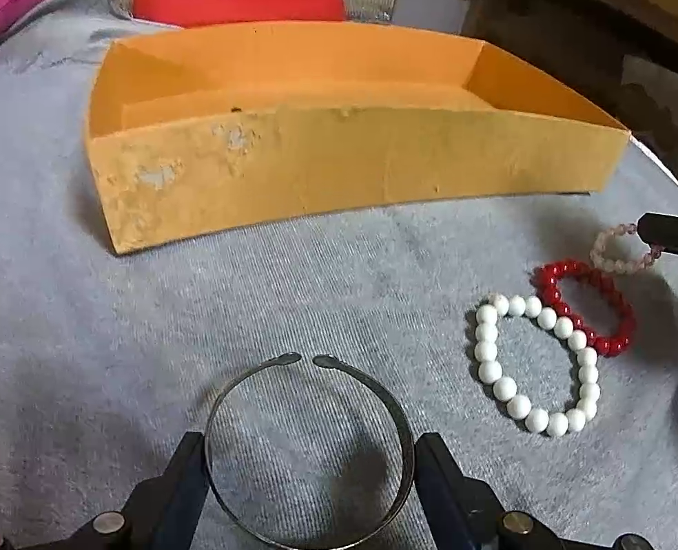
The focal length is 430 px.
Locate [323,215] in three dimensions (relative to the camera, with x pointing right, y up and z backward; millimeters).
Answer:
(-8, 31, -219)

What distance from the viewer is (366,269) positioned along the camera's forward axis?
7.65 inches

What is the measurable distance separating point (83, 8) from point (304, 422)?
0.635m

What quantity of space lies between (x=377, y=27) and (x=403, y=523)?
381mm

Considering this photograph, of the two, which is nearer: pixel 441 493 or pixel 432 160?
pixel 441 493

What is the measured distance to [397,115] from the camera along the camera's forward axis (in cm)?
19.1

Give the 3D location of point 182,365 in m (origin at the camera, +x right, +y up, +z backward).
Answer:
(-0.059, -0.033, -0.148)

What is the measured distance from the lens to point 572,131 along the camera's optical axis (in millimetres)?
240

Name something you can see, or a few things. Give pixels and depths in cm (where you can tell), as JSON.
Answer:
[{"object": "open orange box", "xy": [342, 171], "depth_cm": 20.3}, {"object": "thin metal bangle", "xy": [404, 444]}, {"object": "red bead bracelet", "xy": [619, 335]}, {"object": "pink bracelet", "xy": [608, 250]}, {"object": "white bead bracelet", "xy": [486, 350]}]

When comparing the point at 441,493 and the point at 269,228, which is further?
the point at 269,228

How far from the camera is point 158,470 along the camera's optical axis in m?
0.118

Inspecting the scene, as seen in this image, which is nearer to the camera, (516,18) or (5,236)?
(5,236)

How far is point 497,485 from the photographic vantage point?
12.8cm

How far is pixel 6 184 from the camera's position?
22.1cm

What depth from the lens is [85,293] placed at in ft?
0.545

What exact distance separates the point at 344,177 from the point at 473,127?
0.077 meters

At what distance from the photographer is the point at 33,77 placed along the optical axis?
35.1 cm

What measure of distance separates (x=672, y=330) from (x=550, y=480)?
6.32 inches
